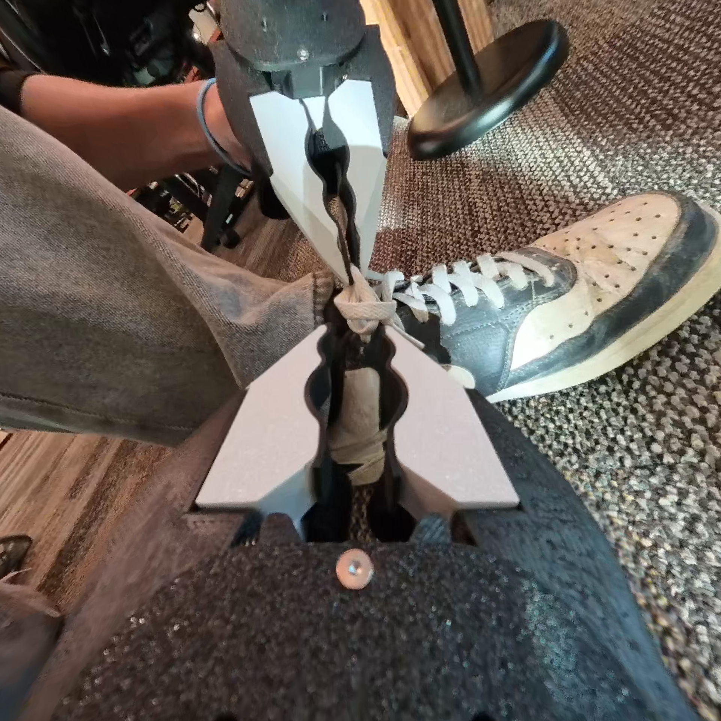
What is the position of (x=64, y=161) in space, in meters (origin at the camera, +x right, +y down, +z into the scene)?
(-0.132, -0.089, 0.135)

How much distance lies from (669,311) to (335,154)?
0.197 metres

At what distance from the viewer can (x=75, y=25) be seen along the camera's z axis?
0.521m

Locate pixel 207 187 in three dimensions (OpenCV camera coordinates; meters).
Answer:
(-0.765, -0.865, 1.509)

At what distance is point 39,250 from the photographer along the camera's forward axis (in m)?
0.137

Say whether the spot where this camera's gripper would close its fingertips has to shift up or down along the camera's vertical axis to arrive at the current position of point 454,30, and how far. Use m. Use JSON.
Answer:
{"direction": "up", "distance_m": 0.437}

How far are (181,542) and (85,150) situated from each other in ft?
1.144

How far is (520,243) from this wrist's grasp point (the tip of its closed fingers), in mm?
218

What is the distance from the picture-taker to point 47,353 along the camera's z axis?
0.145m

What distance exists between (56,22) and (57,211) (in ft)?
2.339

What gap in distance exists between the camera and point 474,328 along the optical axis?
0.165m

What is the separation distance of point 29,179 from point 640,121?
1.409ft

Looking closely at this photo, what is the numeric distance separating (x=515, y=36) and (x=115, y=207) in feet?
1.998

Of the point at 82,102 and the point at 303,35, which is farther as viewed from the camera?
the point at 82,102

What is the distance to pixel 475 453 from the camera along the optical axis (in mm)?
74

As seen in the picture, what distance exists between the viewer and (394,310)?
0.509 ft

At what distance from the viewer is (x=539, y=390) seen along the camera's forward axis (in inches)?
7.44

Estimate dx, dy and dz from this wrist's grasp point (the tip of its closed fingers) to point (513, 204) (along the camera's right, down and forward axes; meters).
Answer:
(0.159, -0.146, 0.159)

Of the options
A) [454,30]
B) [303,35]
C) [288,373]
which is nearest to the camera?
[288,373]

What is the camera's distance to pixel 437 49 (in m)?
0.541

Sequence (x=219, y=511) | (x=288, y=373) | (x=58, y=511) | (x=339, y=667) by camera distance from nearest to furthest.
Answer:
(x=339, y=667)
(x=219, y=511)
(x=288, y=373)
(x=58, y=511)

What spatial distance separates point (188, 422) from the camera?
180 millimetres

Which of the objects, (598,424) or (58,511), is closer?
(598,424)

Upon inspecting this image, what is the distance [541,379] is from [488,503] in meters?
0.143

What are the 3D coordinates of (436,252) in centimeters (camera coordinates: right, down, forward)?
(8.8, -12.4, 34.9)

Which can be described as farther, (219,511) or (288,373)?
(288,373)

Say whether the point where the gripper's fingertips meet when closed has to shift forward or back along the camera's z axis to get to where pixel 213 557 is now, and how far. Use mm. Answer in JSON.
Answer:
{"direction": "back", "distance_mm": 98}
